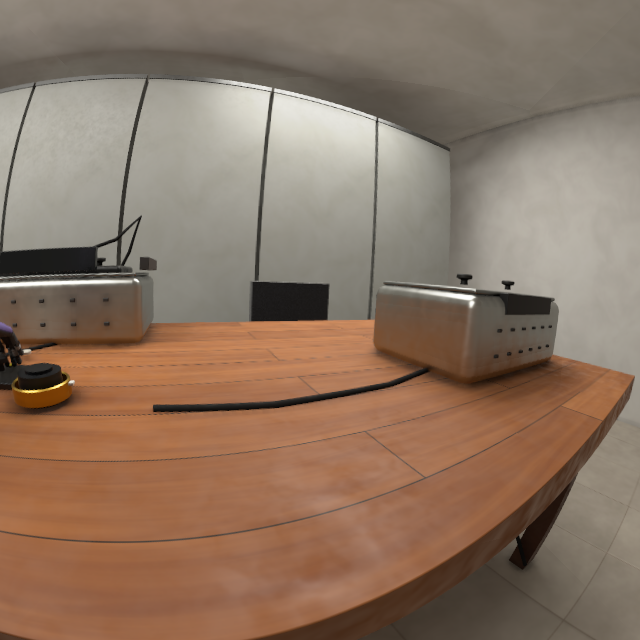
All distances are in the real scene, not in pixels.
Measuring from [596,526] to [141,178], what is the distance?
3252 mm

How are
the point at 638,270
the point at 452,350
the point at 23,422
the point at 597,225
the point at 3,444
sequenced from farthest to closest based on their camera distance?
the point at 597,225, the point at 638,270, the point at 452,350, the point at 23,422, the point at 3,444

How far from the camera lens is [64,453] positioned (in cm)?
26.2

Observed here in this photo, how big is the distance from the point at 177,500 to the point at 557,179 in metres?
3.600

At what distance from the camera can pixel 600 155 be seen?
1.749 m

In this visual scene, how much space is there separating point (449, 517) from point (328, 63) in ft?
10.356

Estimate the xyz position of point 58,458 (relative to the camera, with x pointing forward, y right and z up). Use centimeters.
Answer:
(24.9, -31.1, -16.5)

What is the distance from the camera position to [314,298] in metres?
1.857

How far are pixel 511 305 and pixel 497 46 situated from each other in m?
2.484

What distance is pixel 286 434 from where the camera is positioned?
0.403m

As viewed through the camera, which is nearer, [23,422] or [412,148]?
[23,422]

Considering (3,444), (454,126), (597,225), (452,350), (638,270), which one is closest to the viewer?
(3,444)

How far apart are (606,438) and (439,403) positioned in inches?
91.66

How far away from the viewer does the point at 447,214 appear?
284.8 centimetres

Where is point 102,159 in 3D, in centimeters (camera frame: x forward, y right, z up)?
(152.9, -146.6, 108.2)

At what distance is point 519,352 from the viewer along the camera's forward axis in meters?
0.681

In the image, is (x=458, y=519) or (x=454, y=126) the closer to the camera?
(x=458, y=519)

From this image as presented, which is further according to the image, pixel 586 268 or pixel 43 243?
pixel 586 268

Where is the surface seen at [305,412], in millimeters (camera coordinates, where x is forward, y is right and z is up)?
(479, -23, -147)

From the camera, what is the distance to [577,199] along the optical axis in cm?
208.9

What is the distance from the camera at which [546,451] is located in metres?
0.330

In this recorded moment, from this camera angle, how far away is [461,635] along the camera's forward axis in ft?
1.680

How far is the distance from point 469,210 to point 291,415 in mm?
3793
